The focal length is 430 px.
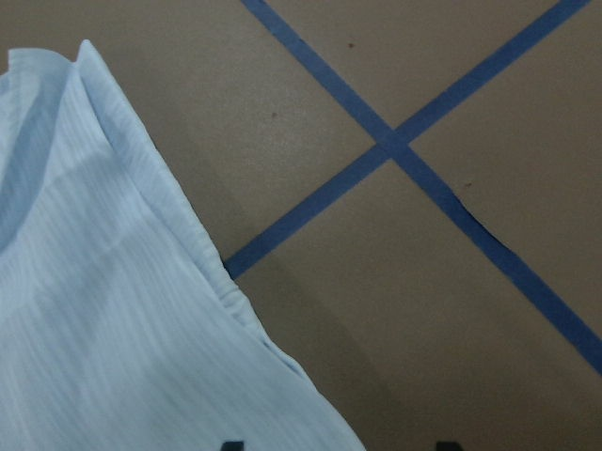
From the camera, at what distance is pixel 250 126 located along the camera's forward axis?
0.731 ft

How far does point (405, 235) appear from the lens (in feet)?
0.633

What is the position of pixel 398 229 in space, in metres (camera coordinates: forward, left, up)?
(0.194, -0.043, -0.003)

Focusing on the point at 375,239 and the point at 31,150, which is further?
the point at 31,150

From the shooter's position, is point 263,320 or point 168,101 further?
point 168,101

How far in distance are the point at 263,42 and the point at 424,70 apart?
8.8 cm

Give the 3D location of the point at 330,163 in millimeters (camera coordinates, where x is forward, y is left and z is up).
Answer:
(209, -14, 29)

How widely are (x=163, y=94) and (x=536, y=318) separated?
0.212 m

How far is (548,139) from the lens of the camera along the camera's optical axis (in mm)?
195

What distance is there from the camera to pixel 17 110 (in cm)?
23.7

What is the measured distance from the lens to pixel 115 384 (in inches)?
7.33

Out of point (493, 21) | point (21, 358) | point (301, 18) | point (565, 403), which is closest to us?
point (565, 403)

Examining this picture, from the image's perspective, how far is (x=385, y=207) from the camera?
198 mm

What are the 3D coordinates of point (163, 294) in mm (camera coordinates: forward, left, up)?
(193, 62, -31)

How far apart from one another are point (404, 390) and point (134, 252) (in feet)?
0.439

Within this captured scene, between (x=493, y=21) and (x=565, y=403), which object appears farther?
(x=493, y=21)

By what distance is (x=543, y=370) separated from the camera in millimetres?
168

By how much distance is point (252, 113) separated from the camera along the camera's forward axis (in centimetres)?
22.5

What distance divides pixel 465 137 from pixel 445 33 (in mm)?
60

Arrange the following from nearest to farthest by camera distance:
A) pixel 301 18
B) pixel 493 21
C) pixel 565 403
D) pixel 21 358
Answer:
1. pixel 565 403
2. pixel 21 358
3. pixel 493 21
4. pixel 301 18

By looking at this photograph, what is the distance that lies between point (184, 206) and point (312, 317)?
0.253ft

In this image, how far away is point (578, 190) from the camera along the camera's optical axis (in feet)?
0.612

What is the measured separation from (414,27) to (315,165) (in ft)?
0.299
